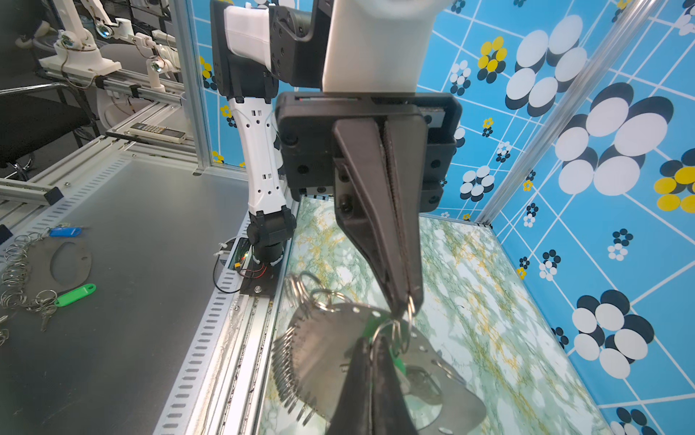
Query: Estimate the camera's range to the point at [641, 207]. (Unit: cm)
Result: 55.6 cm
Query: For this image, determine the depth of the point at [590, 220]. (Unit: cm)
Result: 65.1 cm
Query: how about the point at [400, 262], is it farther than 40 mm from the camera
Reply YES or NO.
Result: YES
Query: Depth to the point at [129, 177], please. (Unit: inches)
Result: 25.1 in
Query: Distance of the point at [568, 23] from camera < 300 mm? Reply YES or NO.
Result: NO
